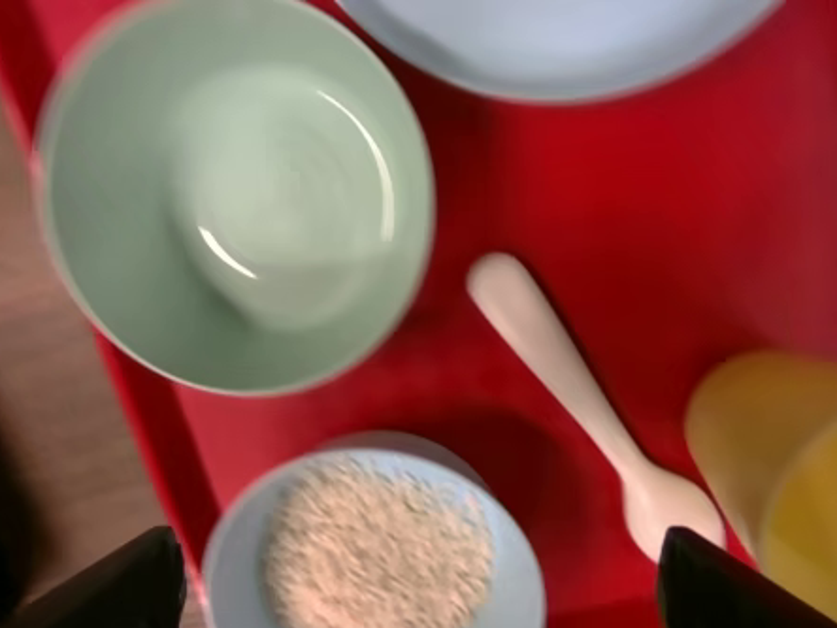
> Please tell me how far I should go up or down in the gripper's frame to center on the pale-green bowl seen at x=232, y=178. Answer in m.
Shift 0.028m up.
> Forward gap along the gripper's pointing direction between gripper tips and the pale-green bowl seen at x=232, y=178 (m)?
Approximately 0.155m.
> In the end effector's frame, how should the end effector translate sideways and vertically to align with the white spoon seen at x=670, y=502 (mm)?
Move 96mm to the right and 89mm down.
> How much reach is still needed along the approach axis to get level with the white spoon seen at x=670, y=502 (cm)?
11.5cm along the approach axis.
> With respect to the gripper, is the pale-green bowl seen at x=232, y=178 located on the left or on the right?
left
